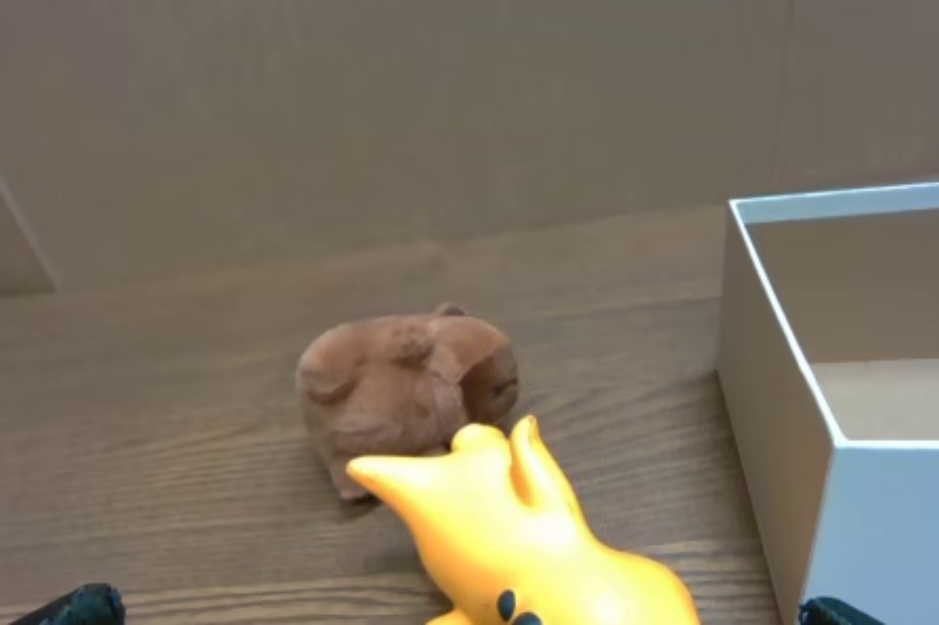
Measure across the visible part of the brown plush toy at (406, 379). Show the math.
Actual size ≈ 10.4 cm
Edge pixels: (310, 434), (495, 330)
Apparent size = √((495 − 310)² + (434 − 330)²) = 212 px
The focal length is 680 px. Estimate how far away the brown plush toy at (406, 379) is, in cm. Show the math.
Distance from the camera = focal length × actual size / apparent size = 680 × 10.4 / 212 = 33.4 cm
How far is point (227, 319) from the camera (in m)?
0.545
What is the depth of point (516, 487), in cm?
24.9
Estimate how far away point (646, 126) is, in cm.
55.6
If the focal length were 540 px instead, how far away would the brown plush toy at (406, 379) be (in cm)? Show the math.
Distance from the camera = focal length × actual size / apparent size = 540 × 10.4 / 212 = 26.5 cm
